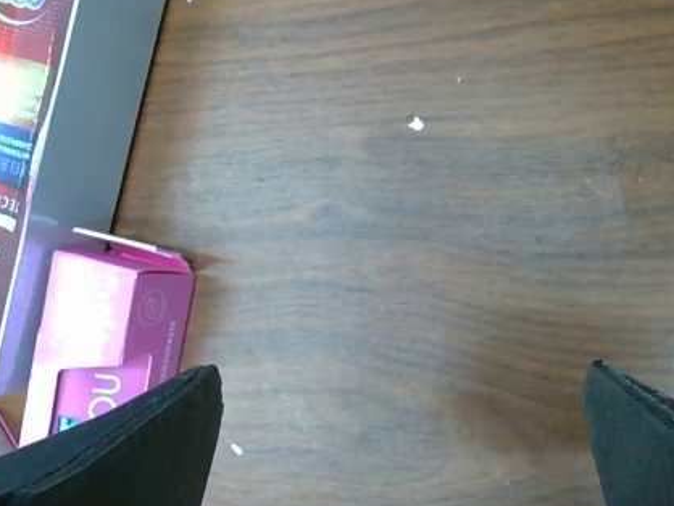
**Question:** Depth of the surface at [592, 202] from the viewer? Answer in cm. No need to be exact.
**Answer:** That's 20 cm.

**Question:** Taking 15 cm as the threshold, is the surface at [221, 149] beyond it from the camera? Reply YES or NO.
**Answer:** YES

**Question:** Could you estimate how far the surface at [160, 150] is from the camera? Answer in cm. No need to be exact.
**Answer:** Somewhere near 26 cm.

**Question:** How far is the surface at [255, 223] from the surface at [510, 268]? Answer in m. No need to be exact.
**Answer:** Best guess: 0.10 m.

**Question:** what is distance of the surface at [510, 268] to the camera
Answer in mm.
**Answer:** The surface at [510, 268] sits about 213 mm away.

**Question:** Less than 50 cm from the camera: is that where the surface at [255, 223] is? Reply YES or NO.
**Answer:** YES

